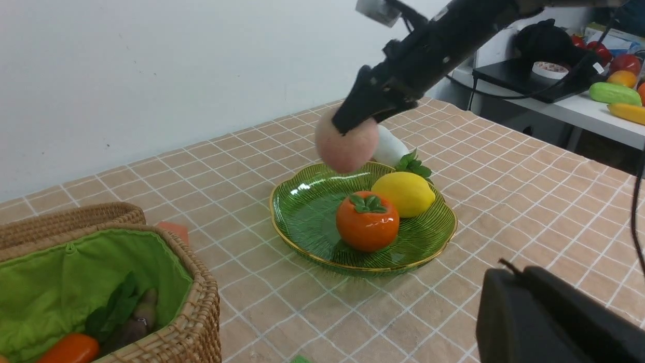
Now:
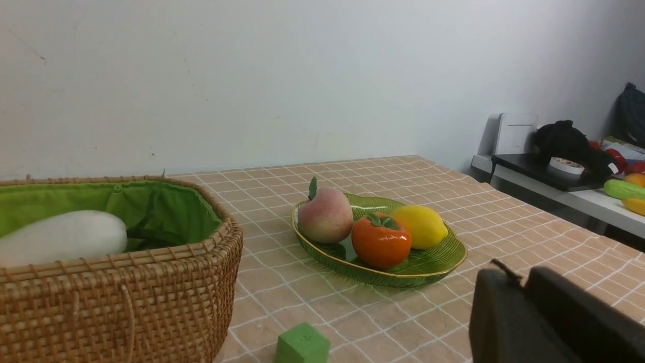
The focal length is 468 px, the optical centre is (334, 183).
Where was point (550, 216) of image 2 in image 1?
[537, 143]
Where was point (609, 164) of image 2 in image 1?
[594, 64]
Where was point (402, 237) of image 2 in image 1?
[389, 218]
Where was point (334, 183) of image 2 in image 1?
[311, 141]
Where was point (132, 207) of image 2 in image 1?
[92, 260]
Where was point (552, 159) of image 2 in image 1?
[534, 64]
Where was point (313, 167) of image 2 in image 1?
[286, 123]
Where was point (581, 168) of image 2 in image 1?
[565, 72]
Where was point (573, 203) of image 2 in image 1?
[557, 115]
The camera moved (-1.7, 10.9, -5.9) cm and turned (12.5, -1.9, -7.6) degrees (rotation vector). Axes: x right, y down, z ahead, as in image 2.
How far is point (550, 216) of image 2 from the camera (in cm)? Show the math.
In image 1: (537, 143)
Lens distortion: small
With the camera's turn undone = (537, 143) rotated by (-12.5, 1.9, 7.6) degrees = (555, 275)
Shift in y = 275 - 216 = 59 px
Pixels from centre = 275 - 183 = 92 px
Depth = (focal length * move down - pixels from centre * move ahead) / shift = (468 * 10.9 - 92 * (-5.9)) / 59 = (5101.2 - (-542.8)) / 59 = 5644 / 59 = 95.7 cm
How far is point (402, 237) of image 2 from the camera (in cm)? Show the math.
In image 1: (389, 218)
Lens distortion: small
With the camera's turn undone = (389, 218) rotated by (-12.5, 1.9, 7.6) degrees = (395, 333)
Shift in y = 333 - 237 = 96 px
Pixels from centre = 333 - 183 = 150 px
Depth = (focal length * move down - pixels from centre * move ahead) / shift = (468 * 10.9 - 150 * (-5.9)) / 96 = (5101.2 - (-885)) / 96 = 5986.2 / 96 = 62.4 cm
